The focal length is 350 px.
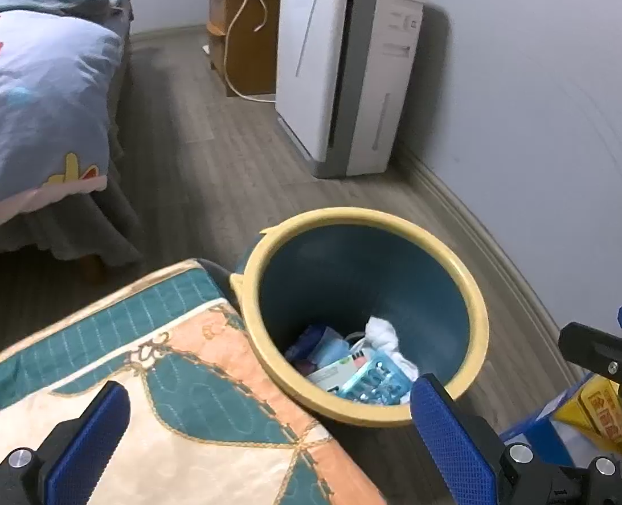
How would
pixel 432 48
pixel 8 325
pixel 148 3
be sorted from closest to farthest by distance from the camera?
1. pixel 8 325
2. pixel 432 48
3. pixel 148 3

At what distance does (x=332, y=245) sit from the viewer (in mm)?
439

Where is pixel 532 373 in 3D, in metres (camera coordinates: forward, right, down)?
(0.598, 0.474, 0.237)

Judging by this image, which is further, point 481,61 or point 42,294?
point 481,61

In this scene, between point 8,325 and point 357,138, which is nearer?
point 8,325

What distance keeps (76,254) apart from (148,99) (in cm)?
105.9

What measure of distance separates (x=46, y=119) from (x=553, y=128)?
81.0cm

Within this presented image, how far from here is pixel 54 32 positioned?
0.317m

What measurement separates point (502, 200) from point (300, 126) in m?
0.572

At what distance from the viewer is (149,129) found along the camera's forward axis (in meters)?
1.073

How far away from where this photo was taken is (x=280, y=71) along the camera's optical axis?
0.996 metres

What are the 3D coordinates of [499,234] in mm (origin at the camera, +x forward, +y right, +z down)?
(724, 436, -49)

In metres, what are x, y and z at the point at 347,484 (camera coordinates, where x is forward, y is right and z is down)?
(0.235, 0.035, 0.183)

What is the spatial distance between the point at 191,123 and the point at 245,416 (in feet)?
3.601

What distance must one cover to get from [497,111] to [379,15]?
12.97 inches

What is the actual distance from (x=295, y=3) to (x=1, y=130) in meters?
0.778

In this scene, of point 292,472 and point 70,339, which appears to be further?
point 70,339

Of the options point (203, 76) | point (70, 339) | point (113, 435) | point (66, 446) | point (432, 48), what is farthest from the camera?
point (203, 76)

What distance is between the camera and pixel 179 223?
757mm

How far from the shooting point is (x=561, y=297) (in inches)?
22.66

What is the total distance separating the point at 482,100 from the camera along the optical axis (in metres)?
0.673

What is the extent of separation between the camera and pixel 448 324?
39.5 cm

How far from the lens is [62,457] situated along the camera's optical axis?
0.184 feet
